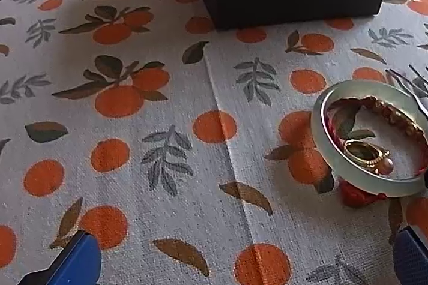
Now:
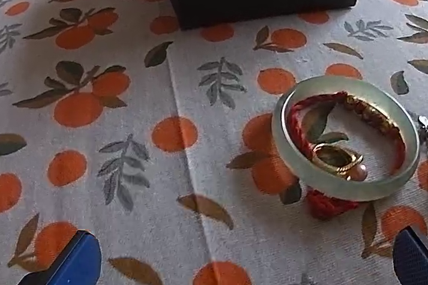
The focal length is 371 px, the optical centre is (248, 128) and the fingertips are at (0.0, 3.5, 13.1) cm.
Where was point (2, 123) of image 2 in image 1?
[41, 112]
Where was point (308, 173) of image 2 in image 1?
[341, 167]
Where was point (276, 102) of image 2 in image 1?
[312, 102]
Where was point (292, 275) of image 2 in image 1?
[327, 257]
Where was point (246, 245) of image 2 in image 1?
[284, 229]
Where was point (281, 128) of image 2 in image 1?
[316, 123]
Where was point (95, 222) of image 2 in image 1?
[140, 207]
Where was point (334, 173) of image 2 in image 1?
[363, 166]
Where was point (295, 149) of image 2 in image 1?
[330, 143]
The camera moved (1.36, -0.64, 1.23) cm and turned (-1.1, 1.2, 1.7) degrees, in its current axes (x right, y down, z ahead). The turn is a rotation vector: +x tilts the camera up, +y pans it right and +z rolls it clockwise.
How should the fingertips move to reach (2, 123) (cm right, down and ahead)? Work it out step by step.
Match in image 1: (41, 112)
Lens distortion: too large to triangulate
Depth ≈ 16.7 cm
Right of the camera ≈ -13.2 cm
Down from the camera ≈ -0.3 cm
Offset = (right, down, depth) − fingertips = (-13.2, -0.3, 16.7) − (0.0, 3.5, 13.1) = (-13.2, -3.8, 3.6) cm
Would the fingertips close on that exact spot? no
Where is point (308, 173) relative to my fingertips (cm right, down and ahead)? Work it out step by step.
Match in image 1: (341, 167)
Lens distortion: small
With the camera's turn undone = (341, 167) rotated by (1.1, -1.2, -1.7) degrees = (334, 157)
Shift in x = 334 − 308 = 26 px
Pixels from centre = 334 − 248 = 86 px
Depth = (focal length × move right − pixels from centre × move ahead) ÷ shift = (371 × 1.36 − 86 × 1.23) ÷ 26 = (504.56 − 105.78) ÷ 26 = 398.78 ÷ 26 = 15.3 cm
Right of the camera = (x − centre x) × depth ÷ focal length = (308 − 248) × 15.3 ÷ 371 = 2.5 cm
Down from the camera = (y − centre y) × depth ÷ focal length = (173 − 128) × 15.3 ÷ 371 = 1.9 cm
Offset = (right, down, depth) − fingertips = (2.5, 1.9, 15.3) − (0.0, 3.5, 13.1) = (2.5, -1.6, 2.2) cm
Would the fingertips close on that exact spot? no
